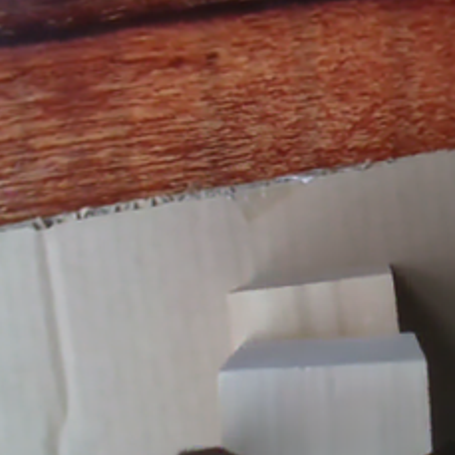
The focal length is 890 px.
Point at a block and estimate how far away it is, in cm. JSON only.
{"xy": [330, 306], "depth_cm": 30.6}
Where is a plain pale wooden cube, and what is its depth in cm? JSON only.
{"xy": [342, 422], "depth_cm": 25.0}
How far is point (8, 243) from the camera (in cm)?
36.9
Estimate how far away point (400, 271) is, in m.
0.368
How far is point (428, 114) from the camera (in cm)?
37.3
